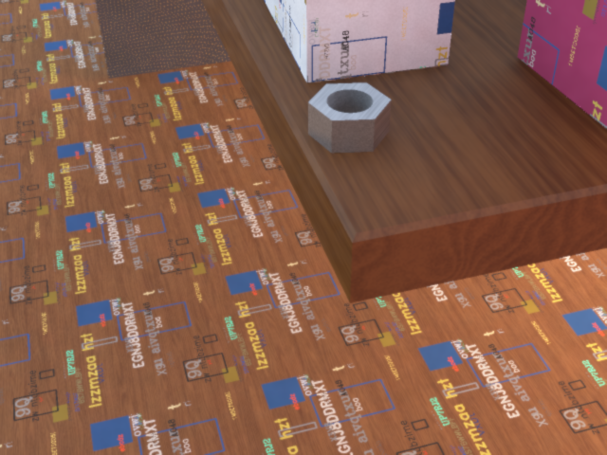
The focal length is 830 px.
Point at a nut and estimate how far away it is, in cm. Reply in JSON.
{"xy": [349, 125], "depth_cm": 28.8}
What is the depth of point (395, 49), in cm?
33.4
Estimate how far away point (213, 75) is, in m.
2.233
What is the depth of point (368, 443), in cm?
130.1
